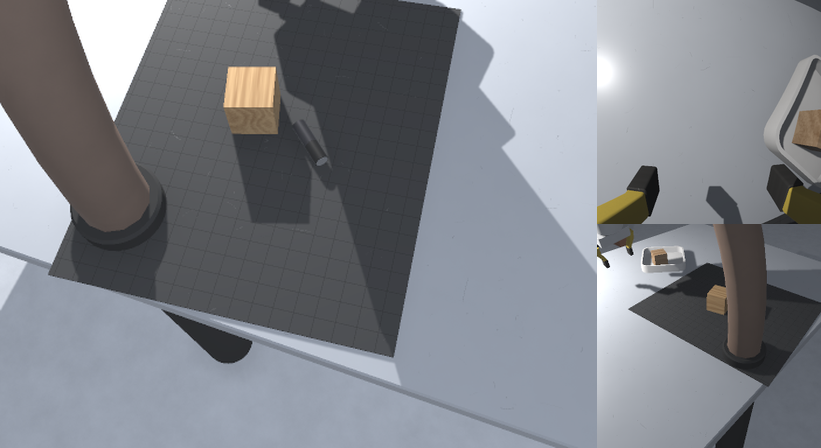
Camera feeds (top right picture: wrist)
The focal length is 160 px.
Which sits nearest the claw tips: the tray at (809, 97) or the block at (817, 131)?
block
